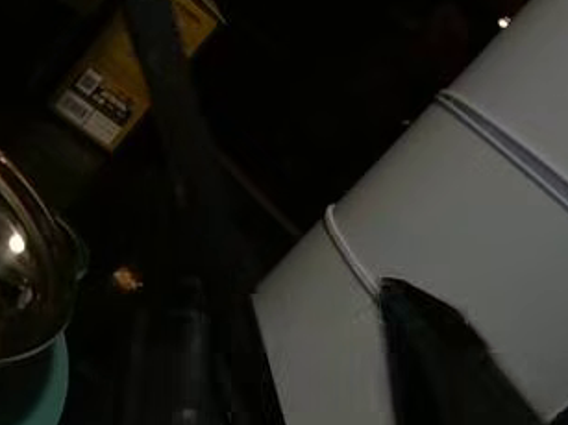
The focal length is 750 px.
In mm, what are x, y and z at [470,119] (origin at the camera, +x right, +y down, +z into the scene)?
(103, -52, 422)

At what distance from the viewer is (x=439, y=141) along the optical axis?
1.434 ft

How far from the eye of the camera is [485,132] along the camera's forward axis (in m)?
0.409

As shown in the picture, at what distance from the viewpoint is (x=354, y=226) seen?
44.9 cm

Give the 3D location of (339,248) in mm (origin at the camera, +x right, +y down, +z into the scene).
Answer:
(32, 21, 446)

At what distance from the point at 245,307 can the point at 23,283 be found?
208 millimetres

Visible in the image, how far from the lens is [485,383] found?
0.278 ft

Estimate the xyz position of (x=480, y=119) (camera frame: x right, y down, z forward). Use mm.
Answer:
(108, -52, 422)

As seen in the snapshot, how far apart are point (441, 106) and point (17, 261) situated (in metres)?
0.274

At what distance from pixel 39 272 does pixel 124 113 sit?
1.031 feet

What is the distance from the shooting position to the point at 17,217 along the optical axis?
29.2 centimetres

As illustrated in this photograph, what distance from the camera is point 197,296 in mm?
94

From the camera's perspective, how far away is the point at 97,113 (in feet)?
1.872

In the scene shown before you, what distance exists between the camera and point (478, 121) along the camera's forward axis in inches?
16.58

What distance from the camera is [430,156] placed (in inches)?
17.19
